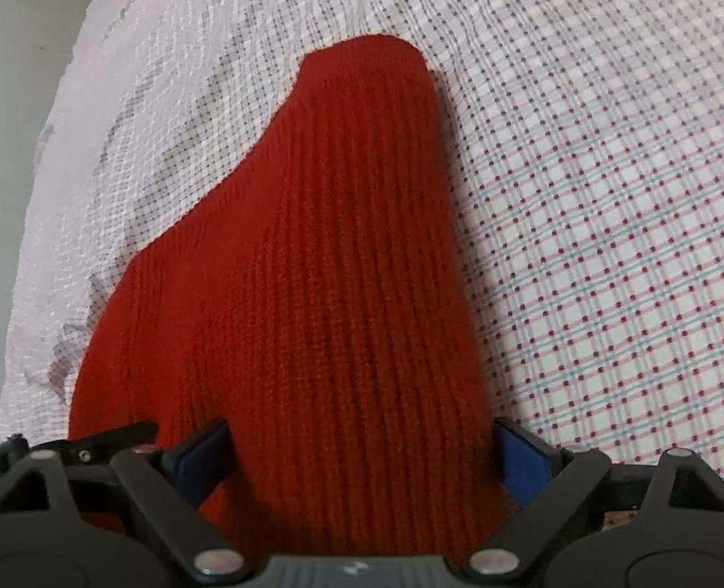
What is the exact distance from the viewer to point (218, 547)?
0.192 ft

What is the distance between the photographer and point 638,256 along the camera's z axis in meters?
0.129

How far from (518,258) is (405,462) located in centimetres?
8.1

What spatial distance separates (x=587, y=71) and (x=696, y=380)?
117mm

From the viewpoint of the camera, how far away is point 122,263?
0.329 meters

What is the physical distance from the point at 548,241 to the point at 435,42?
0.120 m

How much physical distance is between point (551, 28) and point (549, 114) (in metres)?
0.044

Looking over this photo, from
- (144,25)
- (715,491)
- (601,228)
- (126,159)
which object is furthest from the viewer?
(144,25)

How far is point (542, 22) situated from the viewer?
6.48 inches

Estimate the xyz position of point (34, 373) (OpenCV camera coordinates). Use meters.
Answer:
(-0.364, 0.084, 0.424)

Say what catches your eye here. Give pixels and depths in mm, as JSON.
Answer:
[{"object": "sheet", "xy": [667, 240], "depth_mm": 124}]

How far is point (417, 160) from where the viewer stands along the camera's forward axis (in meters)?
0.148

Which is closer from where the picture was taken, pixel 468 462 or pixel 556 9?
pixel 468 462

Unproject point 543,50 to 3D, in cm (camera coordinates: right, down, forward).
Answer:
(7.4, -10.0, 16.3)

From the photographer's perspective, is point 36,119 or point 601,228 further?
point 36,119

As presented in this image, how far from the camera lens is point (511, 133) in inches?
6.50

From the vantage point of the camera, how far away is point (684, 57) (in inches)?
4.95

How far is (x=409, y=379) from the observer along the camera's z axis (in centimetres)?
12.0
